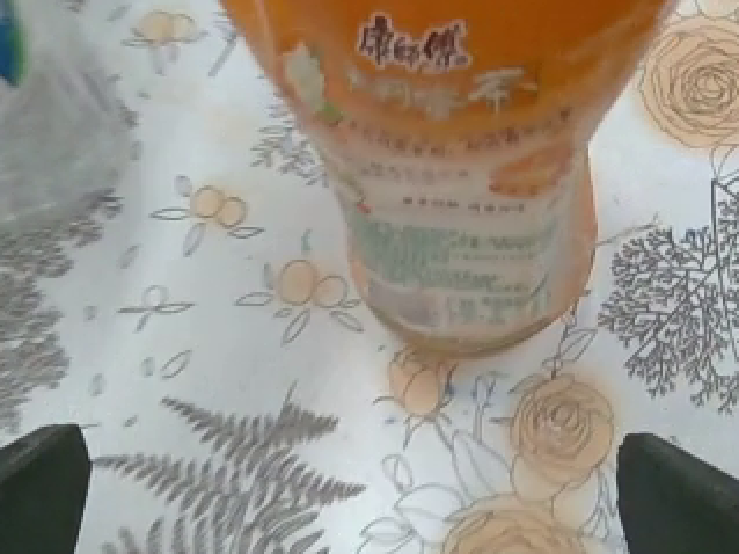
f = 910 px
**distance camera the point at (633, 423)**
Roughly 23.5 cm

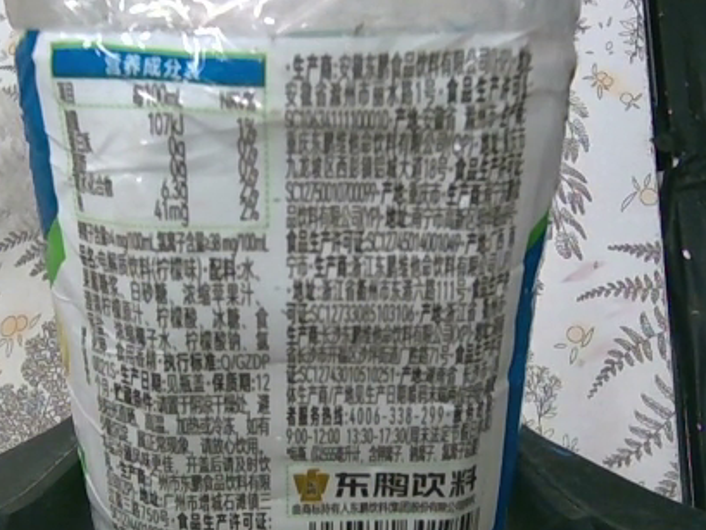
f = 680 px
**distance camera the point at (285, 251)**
Roughly 6.7 cm

